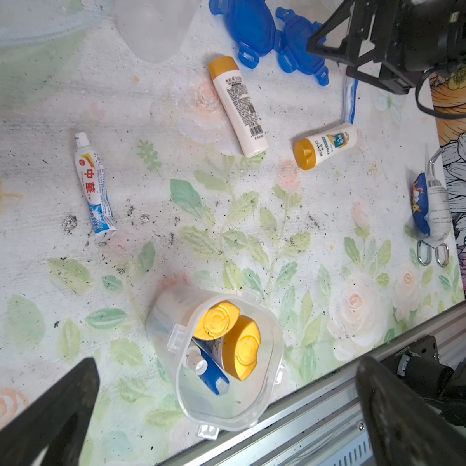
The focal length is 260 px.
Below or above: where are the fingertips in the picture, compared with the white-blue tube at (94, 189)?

below

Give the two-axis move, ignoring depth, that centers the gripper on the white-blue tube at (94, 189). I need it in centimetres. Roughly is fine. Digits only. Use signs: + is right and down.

-13, 0

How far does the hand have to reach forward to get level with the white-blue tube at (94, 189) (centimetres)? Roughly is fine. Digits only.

18

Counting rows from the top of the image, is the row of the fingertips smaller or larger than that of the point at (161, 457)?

smaller

